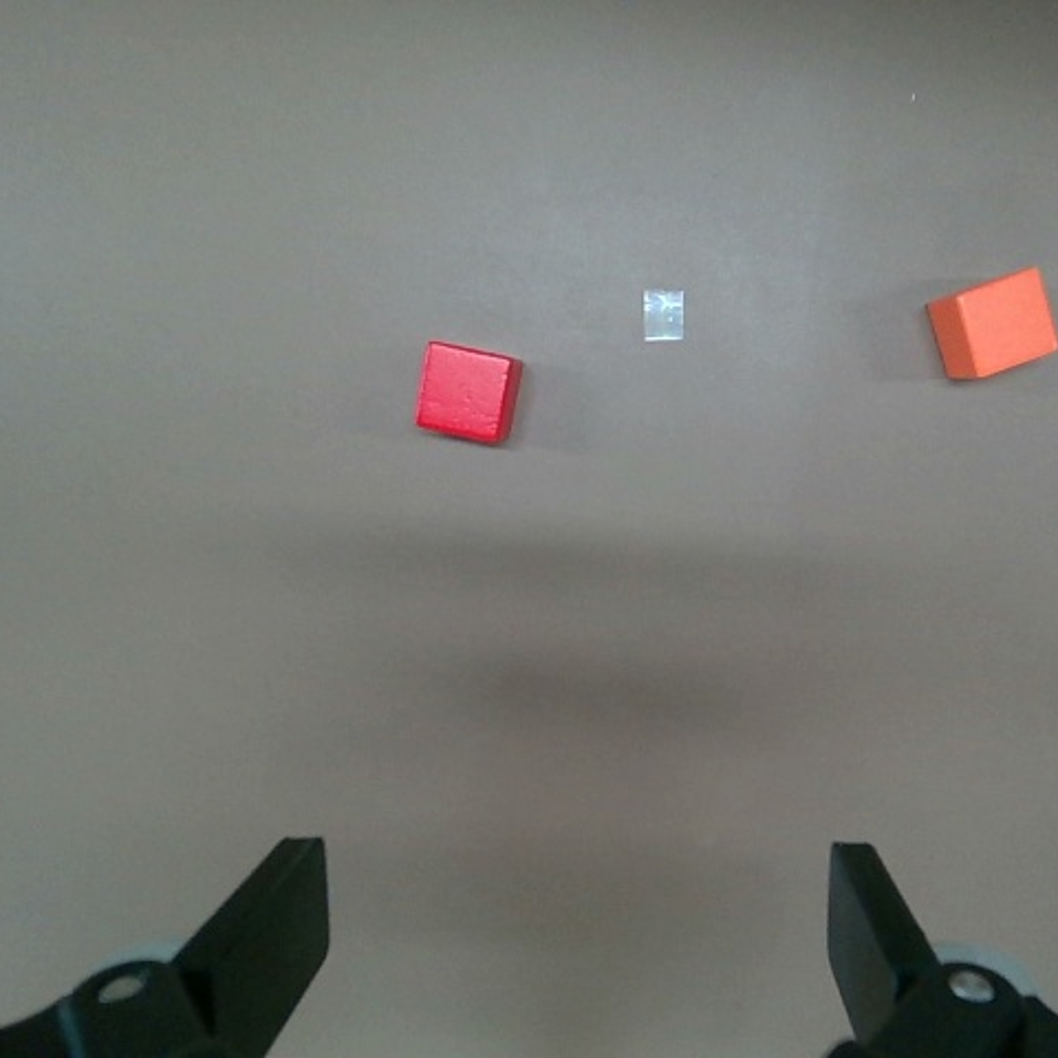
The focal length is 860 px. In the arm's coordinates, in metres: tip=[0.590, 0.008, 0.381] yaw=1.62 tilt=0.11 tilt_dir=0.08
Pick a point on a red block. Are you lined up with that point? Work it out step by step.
Red block: at (468, 386)
Going straight down, the gripper lands at: (616, 520)
Offset right in the picture ≈ -0.083 m
Offset up in the picture ≈ 0.085 m
Picture right, in the arm's axes = (cos(yaw), sin(yaw)) = (cos(1.62), sin(1.62)) = (-0.049, 0.999)
Picture up, in the arm's axes = (-sin(yaw), cos(yaw)) = (-0.999, -0.049)
Move = offset right × picture right + offset up × picture up = -0.083 × (-0.049, 0.999) + 0.085 × (-0.999, -0.049) = (-0.081, -0.087) m
New position = tip + move = (0.590, 0.008) + (-0.081, -0.087) = (0.509, -0.079) m
Length of the move = √((-0.081)² + (-0.087)²) = 0.119 m
Lined up (within 0.02 m)? 0.119 ≥ 0.02, so no
